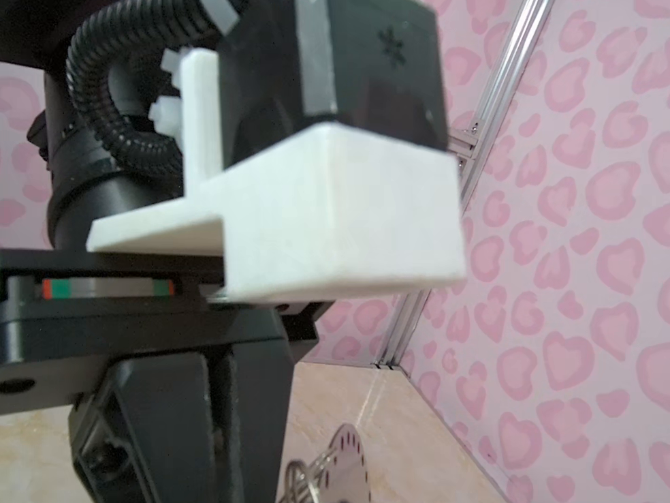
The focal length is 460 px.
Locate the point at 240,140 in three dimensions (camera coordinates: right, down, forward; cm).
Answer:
(-1.6, -1.7, 7.6)

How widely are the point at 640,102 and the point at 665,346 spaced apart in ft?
0.940

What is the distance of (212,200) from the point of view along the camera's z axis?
77mm

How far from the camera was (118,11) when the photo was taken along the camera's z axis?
0.342ft

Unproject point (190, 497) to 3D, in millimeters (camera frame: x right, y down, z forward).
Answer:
(-34, 54, 104)

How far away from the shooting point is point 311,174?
0.203 ft

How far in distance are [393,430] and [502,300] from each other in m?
0.252

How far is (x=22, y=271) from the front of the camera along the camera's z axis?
10.1 cm

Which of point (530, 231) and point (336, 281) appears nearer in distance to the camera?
point (336, 281)

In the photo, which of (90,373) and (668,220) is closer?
(90,373)

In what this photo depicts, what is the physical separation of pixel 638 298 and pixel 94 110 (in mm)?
611

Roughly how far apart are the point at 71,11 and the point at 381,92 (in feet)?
0.486

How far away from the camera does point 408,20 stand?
76 mm

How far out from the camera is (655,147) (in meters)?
0.573

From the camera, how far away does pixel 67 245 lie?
136 mm

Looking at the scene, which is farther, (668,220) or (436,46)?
(668,220)

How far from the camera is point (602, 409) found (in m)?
0.562
